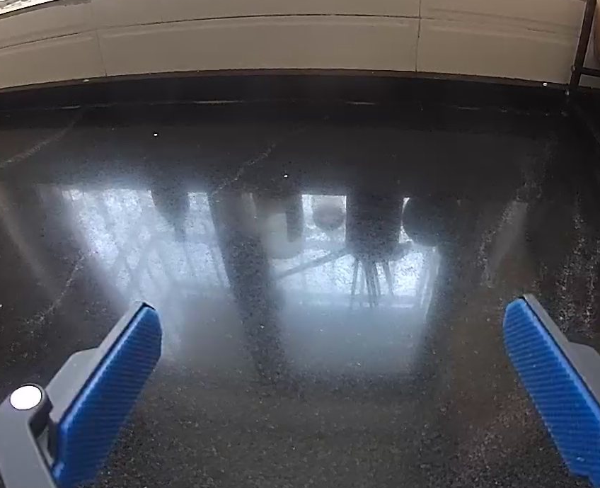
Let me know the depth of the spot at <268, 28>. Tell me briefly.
49.5 centimetres.
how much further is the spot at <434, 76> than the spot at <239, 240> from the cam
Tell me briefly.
I'd say 12.6 centimetres.
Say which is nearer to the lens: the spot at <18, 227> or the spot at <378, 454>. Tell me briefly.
The spot at <378, 454>, I think.
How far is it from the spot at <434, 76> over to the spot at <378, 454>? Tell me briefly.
My estimate is 44.4 centimetres.
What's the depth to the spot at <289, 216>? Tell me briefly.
That's 39.4 centimetres.
